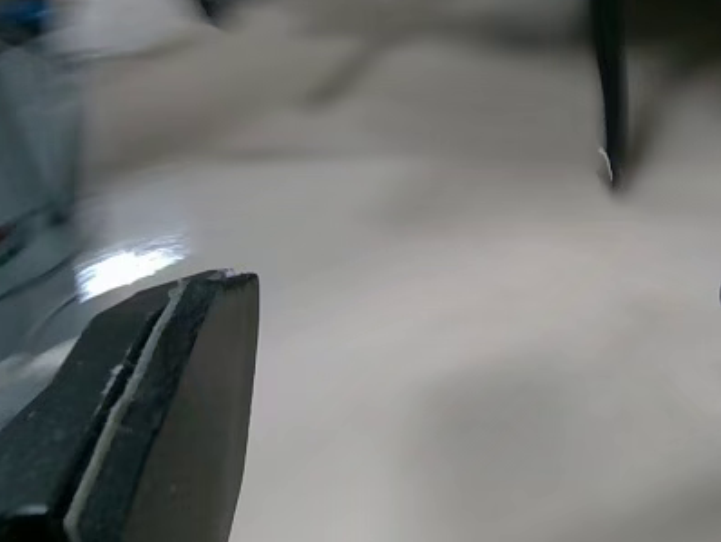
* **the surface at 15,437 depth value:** 6 cm
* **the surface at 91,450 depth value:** 6 cm
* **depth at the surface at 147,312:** 8 cm
